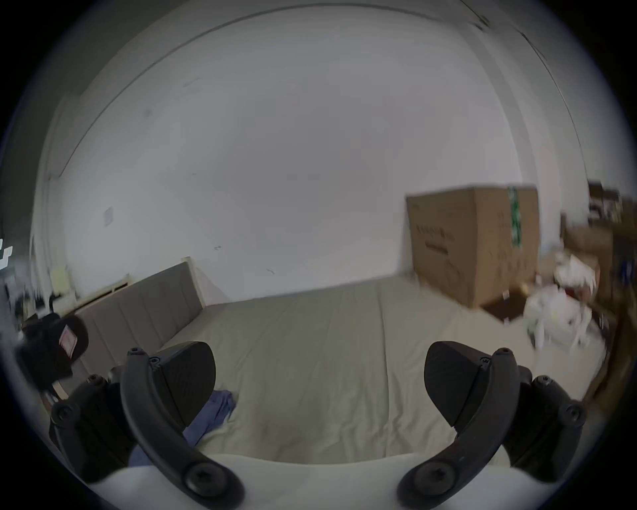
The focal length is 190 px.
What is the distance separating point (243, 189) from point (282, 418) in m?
1.15

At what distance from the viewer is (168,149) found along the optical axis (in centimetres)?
98.3

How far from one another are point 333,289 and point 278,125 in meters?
1.05

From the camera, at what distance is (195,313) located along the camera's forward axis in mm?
1057

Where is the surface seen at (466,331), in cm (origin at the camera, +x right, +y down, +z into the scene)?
(47.2, 24.2, 44.8)

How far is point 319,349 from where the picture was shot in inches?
23.30

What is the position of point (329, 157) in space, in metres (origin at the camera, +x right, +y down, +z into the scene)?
(0.067, -0.575, 1.010)

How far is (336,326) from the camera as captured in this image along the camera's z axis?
2.323 ft

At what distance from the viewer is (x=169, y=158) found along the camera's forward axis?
1000 millimetres

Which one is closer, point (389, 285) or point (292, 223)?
point (389, 285)

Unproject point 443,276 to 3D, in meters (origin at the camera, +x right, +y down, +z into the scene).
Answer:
(0.625, 0.105, 0.811)

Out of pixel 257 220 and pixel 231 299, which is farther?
pixel 231 299

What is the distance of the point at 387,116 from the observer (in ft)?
3.05

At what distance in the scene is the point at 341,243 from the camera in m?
1.13

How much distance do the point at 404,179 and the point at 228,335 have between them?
130.7 centimetres

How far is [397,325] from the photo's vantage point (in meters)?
0.61

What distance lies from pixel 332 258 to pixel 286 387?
2.647ft

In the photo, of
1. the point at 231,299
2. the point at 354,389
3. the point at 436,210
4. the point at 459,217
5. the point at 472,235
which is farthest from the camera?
the point at 231,299

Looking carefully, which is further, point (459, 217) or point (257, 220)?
point (257, 220)

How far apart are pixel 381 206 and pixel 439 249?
1.412 ft

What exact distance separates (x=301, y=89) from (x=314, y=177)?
2.051 ft

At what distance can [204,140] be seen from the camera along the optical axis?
38.62 inches

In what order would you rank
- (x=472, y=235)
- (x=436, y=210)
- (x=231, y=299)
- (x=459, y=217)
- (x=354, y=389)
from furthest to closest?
(x=231, y=299) > (x=436, y=210) > (x=459, y=217) > (x=472, y=235) > (x=354, y=389)
